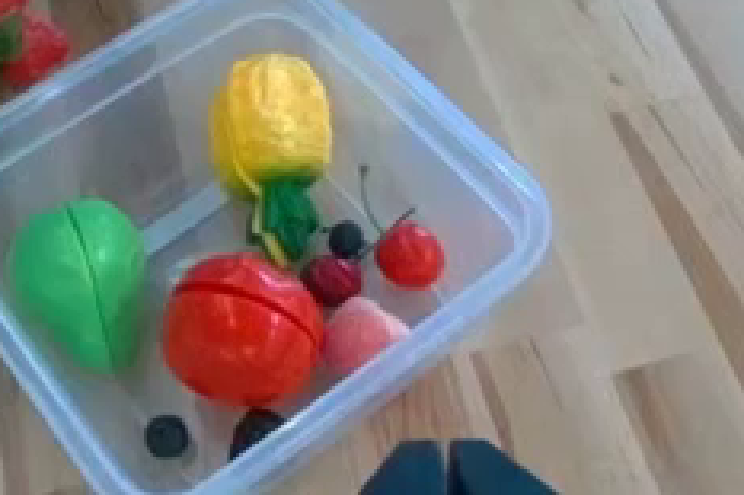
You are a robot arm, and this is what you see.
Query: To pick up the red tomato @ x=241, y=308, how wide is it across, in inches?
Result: It's about 2.1 inches across.
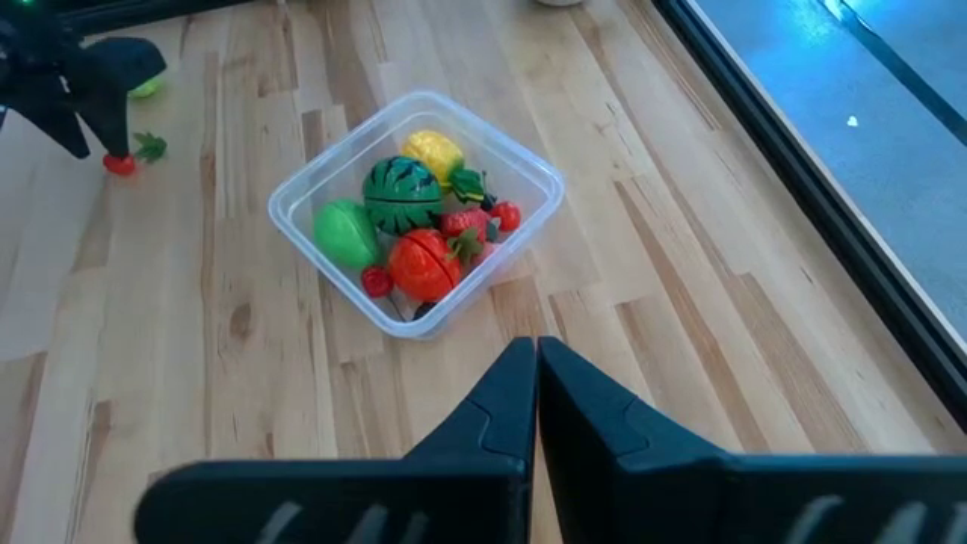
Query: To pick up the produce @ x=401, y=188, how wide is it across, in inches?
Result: It's about 2.3 inches across.
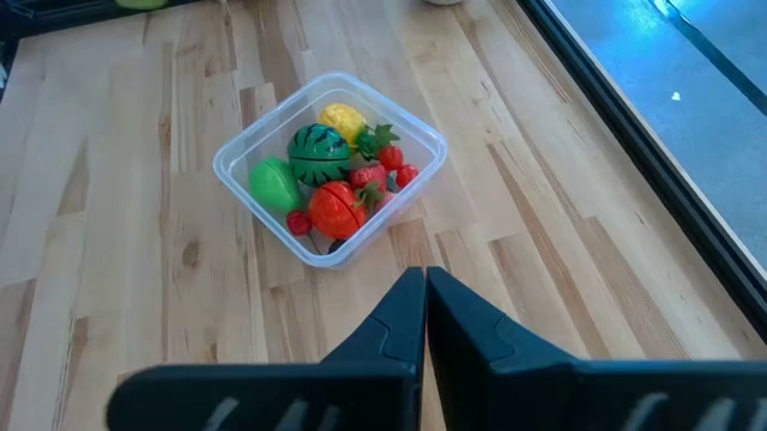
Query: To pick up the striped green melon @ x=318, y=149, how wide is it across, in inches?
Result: It's about 2.4 inches across.
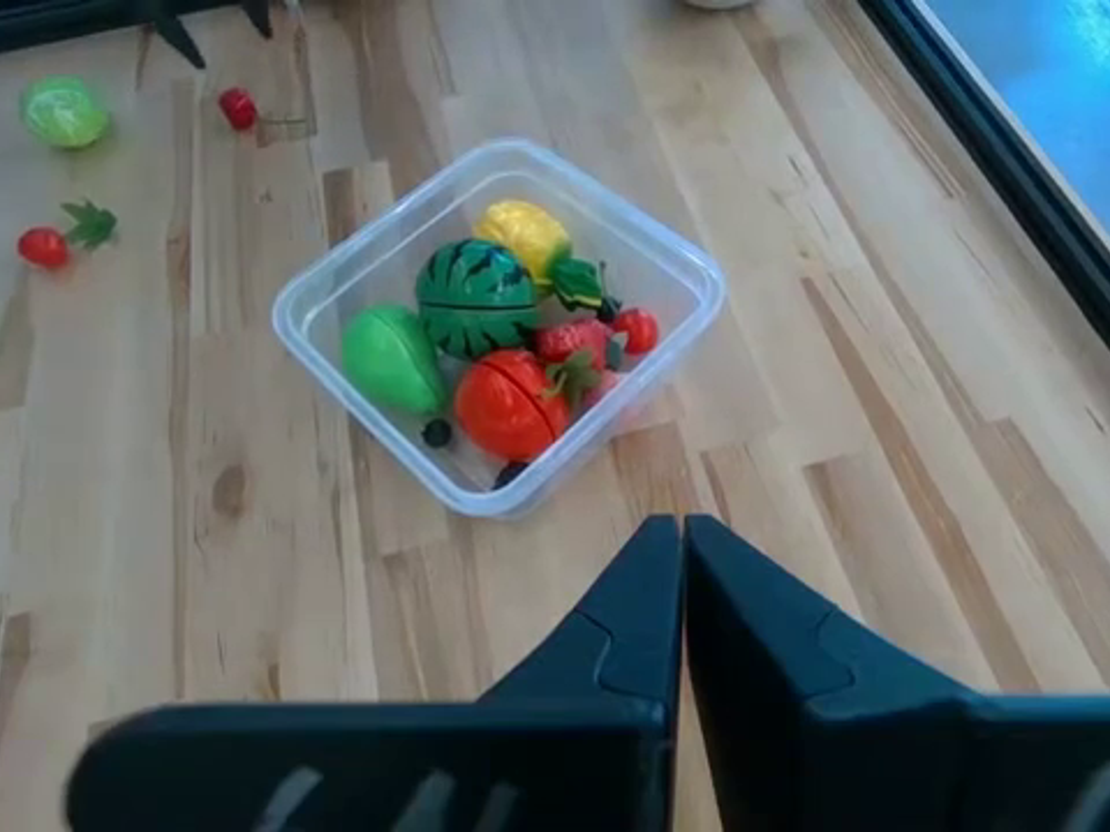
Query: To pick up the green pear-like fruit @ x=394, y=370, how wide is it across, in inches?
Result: It's about 1.9 inches across.
